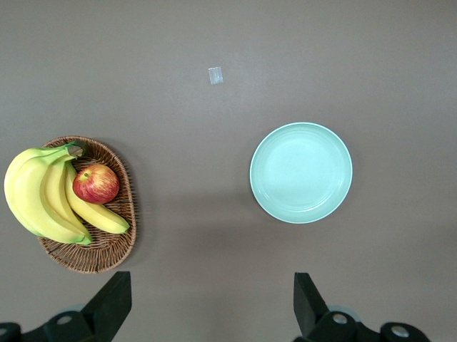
Let's figure out how wide the pale mint-green plate is. Measure in centimeters. No need to be exact.
roughly 20 centimetres
